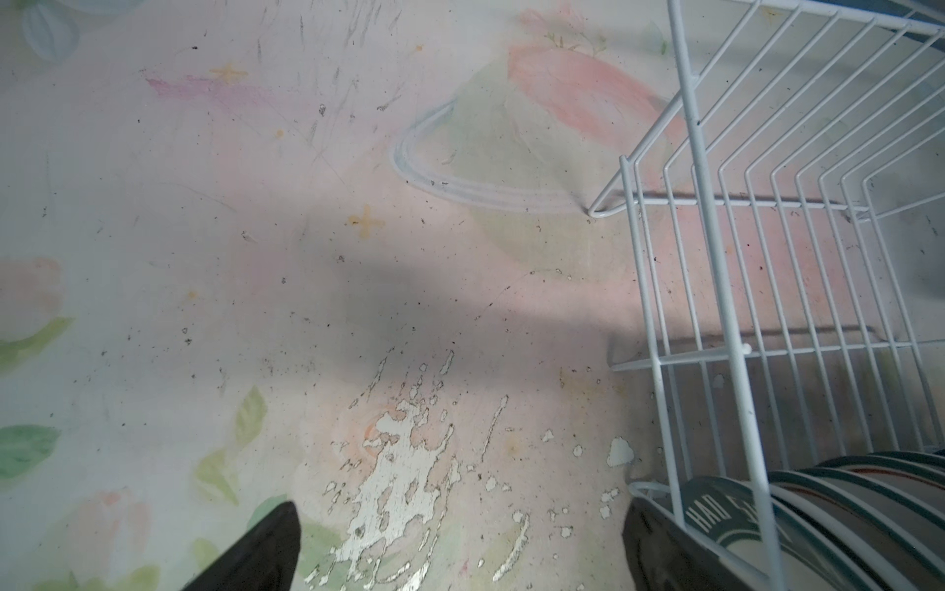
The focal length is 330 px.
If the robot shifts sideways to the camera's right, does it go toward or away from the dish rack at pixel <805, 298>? toward
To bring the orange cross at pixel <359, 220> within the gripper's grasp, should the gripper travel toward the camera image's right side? no
